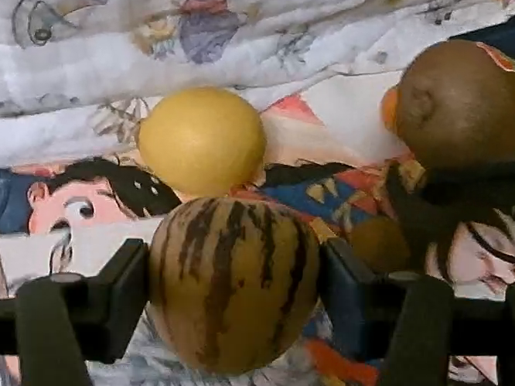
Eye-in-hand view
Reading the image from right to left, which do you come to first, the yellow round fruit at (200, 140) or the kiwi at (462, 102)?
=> The kiwi
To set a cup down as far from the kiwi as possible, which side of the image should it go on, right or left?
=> Left
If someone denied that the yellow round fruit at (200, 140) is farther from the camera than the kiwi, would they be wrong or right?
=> Wrong
